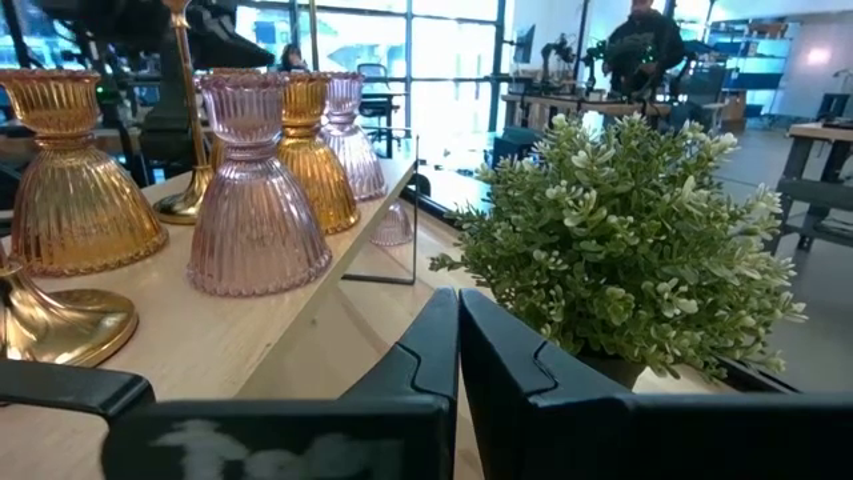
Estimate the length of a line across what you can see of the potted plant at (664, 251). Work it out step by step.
True span ≈ 15.7 cm
Edges: (516, 161), (776, 320)
Span in pixels = sqrt((776 - 516)^2 + (320 - 161)^2) = 305 px
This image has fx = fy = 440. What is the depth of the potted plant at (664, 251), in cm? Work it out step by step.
Distance = focal length * true span / span in pixels = 440 * 15.7 / 305 = 22.6 cm
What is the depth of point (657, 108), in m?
3.09
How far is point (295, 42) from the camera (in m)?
3.49
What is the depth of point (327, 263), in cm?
22.0
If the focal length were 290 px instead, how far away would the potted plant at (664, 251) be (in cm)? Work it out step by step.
Distance = focal length * true span / span in pixels = 290 * 15.7 / 305 = 14.9 cm
